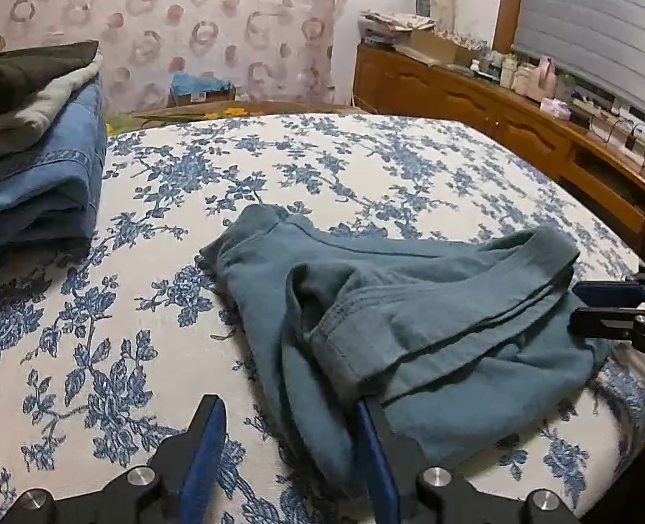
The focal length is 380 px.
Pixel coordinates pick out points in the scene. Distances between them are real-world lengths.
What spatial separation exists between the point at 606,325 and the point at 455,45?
1837 millimetres

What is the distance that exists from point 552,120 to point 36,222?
1.52m

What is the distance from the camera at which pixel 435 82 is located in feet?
5.35

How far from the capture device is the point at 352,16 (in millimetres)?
1902

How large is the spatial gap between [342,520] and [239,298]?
0.10m

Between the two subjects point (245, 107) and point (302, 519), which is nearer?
point (302, 519)

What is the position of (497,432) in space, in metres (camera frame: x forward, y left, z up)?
(0.122, -0.068, -0.062)

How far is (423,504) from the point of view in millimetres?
66

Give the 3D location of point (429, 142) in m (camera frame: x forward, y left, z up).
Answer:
(0.439, -0.132, 0.150)

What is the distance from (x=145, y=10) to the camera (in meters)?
1.42

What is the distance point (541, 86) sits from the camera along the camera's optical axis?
4.423 feet

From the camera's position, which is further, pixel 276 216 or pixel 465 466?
pixel 276 216

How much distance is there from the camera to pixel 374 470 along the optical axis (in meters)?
0.08

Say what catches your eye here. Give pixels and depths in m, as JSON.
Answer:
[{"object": "wooden dresser", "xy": [511, 118], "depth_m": 1.327}, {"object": "blue-flowered bedcover", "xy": [67, 344], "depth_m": 0.149}]

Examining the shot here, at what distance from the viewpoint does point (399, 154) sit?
38.6 centimetres

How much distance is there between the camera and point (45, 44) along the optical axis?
1238 mm

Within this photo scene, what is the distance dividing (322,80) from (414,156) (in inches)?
75.88

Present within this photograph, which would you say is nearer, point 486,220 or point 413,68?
point 486,220
